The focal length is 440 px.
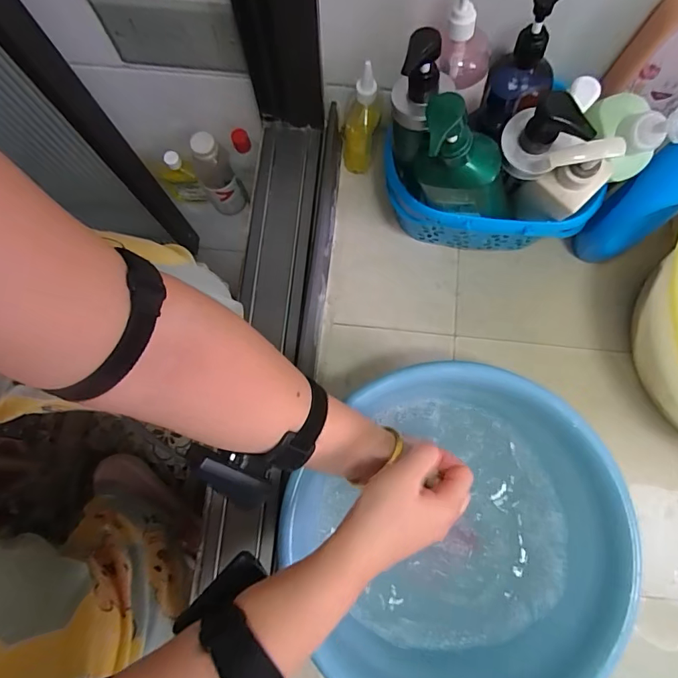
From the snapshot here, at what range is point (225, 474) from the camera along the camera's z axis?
1.080 ft

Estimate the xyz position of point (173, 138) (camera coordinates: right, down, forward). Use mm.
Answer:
(-258, -313, 692)

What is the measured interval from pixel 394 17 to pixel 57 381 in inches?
20.62

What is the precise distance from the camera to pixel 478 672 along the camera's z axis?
44.6cm

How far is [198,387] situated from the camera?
0.27 m

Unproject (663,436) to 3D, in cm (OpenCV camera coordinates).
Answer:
(42.5, 12.8, 58.2)

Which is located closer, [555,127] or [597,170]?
[555,127]

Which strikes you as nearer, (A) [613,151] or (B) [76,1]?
(A) [613,151]

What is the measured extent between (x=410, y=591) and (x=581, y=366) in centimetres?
36.4

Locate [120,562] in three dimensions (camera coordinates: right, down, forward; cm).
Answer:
(-22.6, 23.2, 46.1)

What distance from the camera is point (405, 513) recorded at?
0.32 metres

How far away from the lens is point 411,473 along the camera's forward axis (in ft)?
1.07

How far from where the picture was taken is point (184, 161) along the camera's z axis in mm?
744

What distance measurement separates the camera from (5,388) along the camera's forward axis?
0.34m

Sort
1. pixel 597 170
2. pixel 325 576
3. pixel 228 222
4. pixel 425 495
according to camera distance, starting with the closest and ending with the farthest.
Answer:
pixel 325 576, pixel 425 495, pixel 597 170, pixel 228 222

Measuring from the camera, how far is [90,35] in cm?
53.3

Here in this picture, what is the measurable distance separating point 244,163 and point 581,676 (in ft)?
2.40

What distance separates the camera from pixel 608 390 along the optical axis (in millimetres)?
595

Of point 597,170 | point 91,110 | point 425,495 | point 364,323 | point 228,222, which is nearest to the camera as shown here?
point 425,495

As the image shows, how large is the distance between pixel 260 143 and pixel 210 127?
7.8 cm

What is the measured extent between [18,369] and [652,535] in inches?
26.94

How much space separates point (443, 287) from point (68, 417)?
2.132 feet

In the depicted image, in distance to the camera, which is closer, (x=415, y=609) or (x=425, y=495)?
(x=425, y=495)
